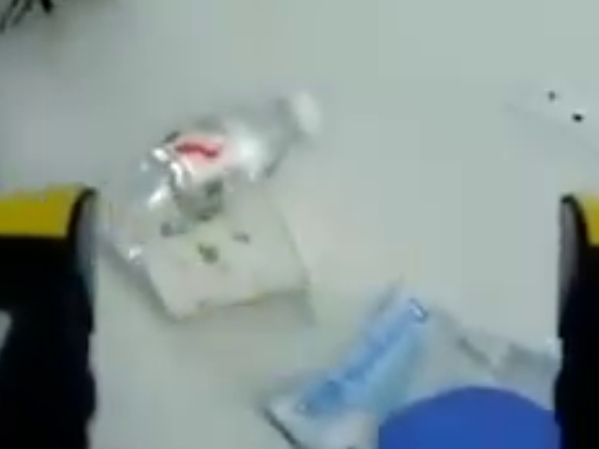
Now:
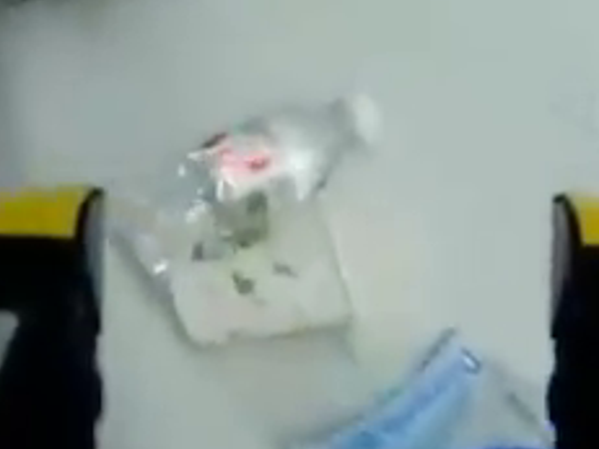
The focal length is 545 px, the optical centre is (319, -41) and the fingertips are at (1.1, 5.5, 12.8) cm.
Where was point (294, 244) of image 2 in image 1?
[250, 218]
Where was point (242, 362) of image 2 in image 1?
[213, 327]
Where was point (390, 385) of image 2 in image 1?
[347, 337]
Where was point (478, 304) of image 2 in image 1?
[430, 264]
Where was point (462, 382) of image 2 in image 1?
[413, 331]
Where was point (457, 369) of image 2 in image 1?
[407, 319]
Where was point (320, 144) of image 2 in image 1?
[266, 135]
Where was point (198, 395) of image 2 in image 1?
[177, 364]
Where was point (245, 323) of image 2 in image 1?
[212, 291]
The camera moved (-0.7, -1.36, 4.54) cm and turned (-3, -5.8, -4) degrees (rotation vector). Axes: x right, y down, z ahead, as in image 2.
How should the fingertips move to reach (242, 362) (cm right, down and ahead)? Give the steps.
Match in image 1: (213, 327)
Lens distortion: too large to triangulate
Estimated depth ≈ 22.4 cm
Right of the camera ≈ -4.0 cm
Down from the camera ≈ 20.9 cm
From the fingertips = (right, down, depth) − fingertips = (-4.0, 20.9, 22.4) − (1.1, 5.5, 12.8) = (-5.1, 15.4, 9.6) cm
Is that point where the fingertips would close? no
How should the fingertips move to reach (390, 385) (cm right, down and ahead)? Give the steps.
Match in image 1: (347, 337)
Lens distortion: too large to triangulate
Estimated depth ≈ 21.0 cm
Right of the camera ≈ 3.5 cm
Down from the camera ≈ 21.4 cm
From the fingertips = (right, down, depth) − fingertips = (3.5, 21.4, 21.0) − (1.1, 5.5, 12.8) = (2.4, 15.9, 8.2) cm
Is that point where the fingertips would close? no
